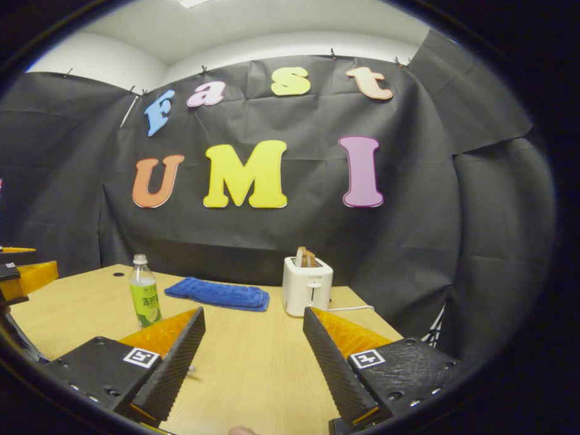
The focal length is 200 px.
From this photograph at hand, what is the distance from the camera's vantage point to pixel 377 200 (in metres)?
0.682

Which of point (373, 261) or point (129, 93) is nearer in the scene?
point (373, 261)

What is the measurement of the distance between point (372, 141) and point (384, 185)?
0.204 m

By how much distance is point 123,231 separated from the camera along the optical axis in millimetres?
809

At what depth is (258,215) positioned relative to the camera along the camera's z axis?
2.501 feet

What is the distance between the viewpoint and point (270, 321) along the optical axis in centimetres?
48.3

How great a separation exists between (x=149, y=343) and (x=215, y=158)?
869 millimetres

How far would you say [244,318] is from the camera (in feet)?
1.589

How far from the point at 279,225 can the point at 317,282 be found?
0.315 metres

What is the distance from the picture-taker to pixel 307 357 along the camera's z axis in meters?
0.317

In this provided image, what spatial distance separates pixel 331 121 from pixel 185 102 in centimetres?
84.8

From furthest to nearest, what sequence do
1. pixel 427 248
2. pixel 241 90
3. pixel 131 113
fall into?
pixel 131 113 → pixel 241 90 → pixel 427 248

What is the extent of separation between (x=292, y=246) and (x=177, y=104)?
113.7cm

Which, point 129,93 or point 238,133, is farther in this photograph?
point 129,93

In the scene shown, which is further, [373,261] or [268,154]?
[268,154]

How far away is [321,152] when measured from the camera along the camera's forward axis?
0.756 metres

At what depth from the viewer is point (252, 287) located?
685mm

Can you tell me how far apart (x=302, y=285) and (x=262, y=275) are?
0.970 ft

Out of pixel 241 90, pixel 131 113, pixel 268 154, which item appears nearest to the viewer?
pixel 268 154

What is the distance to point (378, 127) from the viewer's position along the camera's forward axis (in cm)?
70.2

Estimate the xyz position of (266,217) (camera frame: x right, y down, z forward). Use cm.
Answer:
(-8.8, 0.0, 75.8)

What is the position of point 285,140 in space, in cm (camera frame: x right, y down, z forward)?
(-1.0, -36.1, 78.7)

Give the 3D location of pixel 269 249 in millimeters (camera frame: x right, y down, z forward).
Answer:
(-74, 138, 747)
